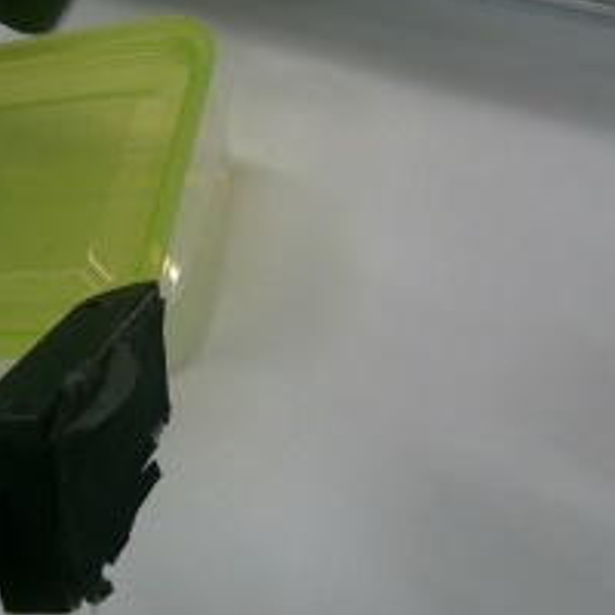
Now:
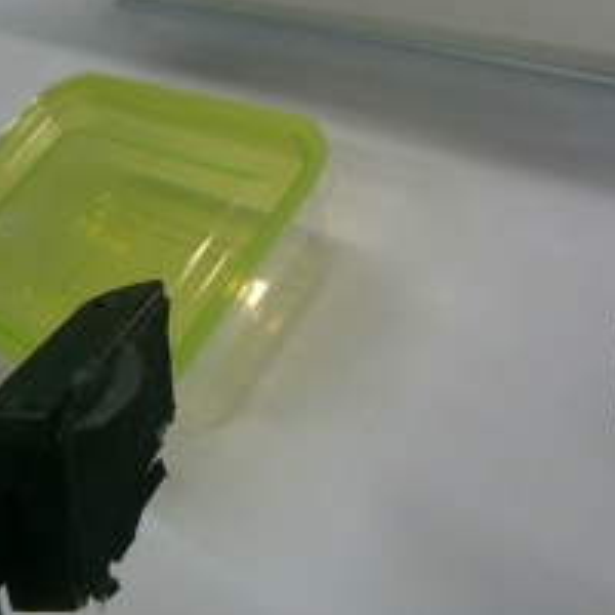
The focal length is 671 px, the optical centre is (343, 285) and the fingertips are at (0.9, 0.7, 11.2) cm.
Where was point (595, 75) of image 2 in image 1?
out of view
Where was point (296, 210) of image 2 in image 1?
[196, 135]
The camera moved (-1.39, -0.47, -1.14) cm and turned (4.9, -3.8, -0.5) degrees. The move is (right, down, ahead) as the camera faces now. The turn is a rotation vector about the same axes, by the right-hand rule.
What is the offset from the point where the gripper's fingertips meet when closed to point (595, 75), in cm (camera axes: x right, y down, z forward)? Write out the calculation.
Match in image 1: out of view, so can't triangulate
Estimated depth ≈ 24.7 cm
Right of the camera = (x − centre x) × depth / focal length = (595 − 343) × 24.7 / 671 = 9.3 cm
Down from the camera = (y − centre y) × depth / focal length = (75 − 285) × 24.7 / 671 = -7.7 cm
Offset = (right, down, depth) − fingertips = (9.3, -7.7, 24.7) − (0.9, 0.7, 11.2) = (8.4, -8.4, 13.5) cm
Between the fingers? no
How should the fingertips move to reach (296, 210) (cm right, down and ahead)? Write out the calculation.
Match in image 1: (196, 135)
Lens distortion: small
With the camera's turn undone = (196, 135) rotated by (-4.9, 3.8, 0.5) degrees = (245, 195)
Disparity in x = 245 − 296 = -51 px
Pixels from centre = 245 − 343 = -98 px
Depth = (focal length × move right − pixels from centre × move ahead) / disparity = (671 × (-1.39) − (-98) × (-1.14)) / (-51) = (-932.69 − 111.72) / (-51) = -1044.41 / (-51) = 20.5 cm
Right of the camera = (x − centre x) × depth / focal length = (296 − 343) × 20.5 / 671 = -1.4 cm
Down from the camera = (y − centre y) × depth / focal length = (210 − 285) × 20.5 / 671 = -2.3 cm
Offset = (right, down, depth) − fingertips = (-1.4, -2.3, 20.5) − (0.9, 0.7, 11.2) = (-2.3, -3.0, 9.3) cm
Between the fingers? no
